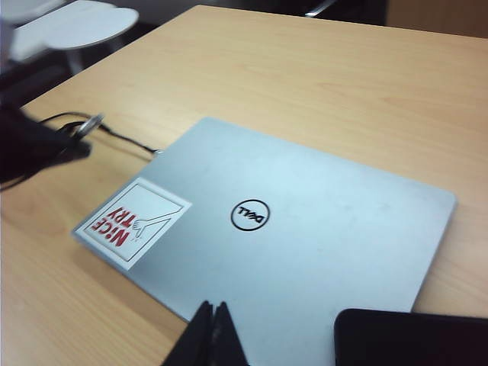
Measured along the approach axis, the fingertips are short of the phone by 3 inches.
The Euclidean distance from the gripper fingertips to the red-and-white sticker is 12 inches.
To grasp the silver laptop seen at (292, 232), the jaws have to slide right.
The side offset from the fingertips to the phone works out to 4 inches to the right.
To point right at the phone, the image-frame shift for the gripper is down.
The distance between the lens and the silver laptop is 13 inches.
